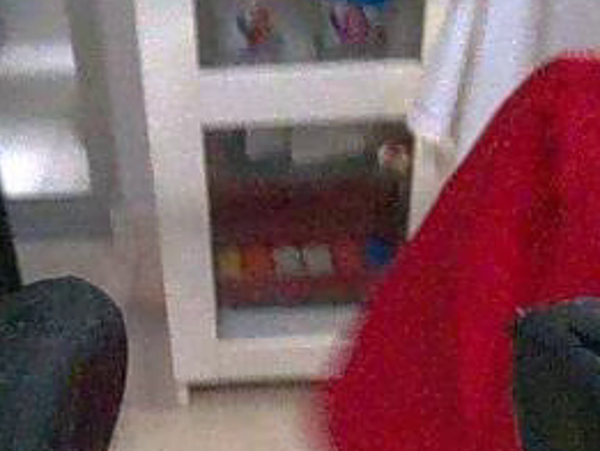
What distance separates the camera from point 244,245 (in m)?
1.185

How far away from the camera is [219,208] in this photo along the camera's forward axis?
114.7cm

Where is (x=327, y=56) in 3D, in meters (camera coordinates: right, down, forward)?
(0.029, -0.181, 1.019)

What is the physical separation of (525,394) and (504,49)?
0.536 m

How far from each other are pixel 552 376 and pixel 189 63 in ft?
2.966

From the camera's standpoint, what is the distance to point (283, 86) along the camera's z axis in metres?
0.989

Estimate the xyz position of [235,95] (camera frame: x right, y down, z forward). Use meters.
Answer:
(-0.069, -0.135, 0.987)

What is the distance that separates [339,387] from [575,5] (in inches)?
10.38

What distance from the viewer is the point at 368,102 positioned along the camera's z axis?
1.003 m

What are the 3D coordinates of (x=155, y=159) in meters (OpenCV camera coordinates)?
(-0.160, -0.070, 1.019)

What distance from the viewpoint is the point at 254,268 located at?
1.209m

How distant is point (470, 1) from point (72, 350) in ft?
1.922

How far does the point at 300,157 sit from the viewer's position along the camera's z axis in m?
1.105

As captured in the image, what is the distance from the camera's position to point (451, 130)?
0.678 m

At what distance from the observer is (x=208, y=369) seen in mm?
1174

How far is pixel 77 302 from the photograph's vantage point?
0.087 meters
